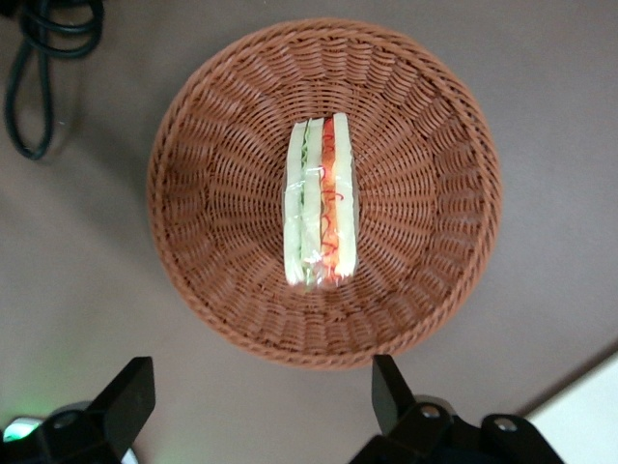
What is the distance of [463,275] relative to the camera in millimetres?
312

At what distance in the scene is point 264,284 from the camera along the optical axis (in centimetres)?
37.3

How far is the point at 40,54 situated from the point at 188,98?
0.544 feet

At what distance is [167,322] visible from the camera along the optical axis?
40.6 centimetres

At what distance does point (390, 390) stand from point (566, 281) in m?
0.338

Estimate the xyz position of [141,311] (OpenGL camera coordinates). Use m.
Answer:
(-0.185, -0.081, -0.405)

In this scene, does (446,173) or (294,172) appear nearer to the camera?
(294,172)

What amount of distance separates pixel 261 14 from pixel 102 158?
204 mm

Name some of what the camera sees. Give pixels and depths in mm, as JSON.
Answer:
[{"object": "basket", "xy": [213, 193], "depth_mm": 354}, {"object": "sandwich", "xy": [319, 203], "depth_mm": 270}]

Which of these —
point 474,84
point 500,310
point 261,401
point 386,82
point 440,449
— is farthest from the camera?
point 261,401

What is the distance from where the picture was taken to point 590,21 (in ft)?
1.038

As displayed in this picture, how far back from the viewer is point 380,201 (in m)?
0.341

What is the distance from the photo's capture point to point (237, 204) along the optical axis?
0.354 meters

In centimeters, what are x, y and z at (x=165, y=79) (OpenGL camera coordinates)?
(-13.6, 14.6, -34.7)

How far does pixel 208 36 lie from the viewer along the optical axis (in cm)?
33.6

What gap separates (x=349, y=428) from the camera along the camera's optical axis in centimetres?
42.4

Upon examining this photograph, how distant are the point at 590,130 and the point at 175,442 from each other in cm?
54.5

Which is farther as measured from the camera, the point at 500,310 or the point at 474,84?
the point at 500,310
